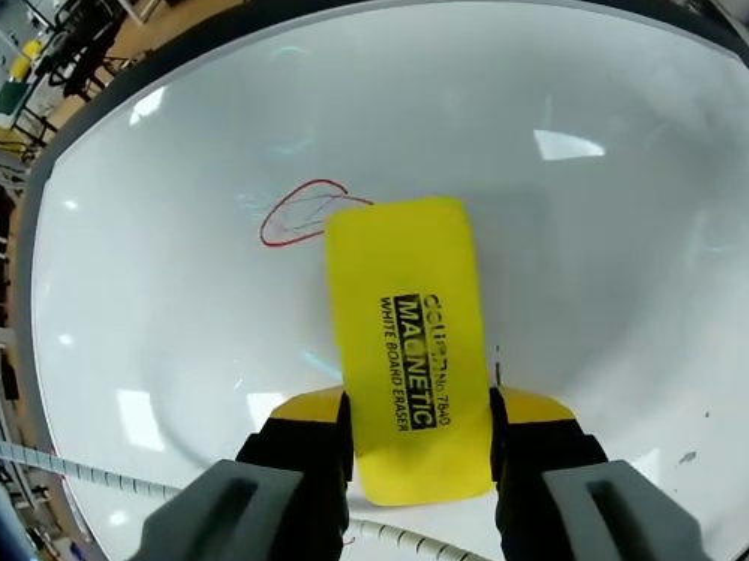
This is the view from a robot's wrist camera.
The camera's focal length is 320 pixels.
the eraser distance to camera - 9.5 cm
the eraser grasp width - 4.5 cm
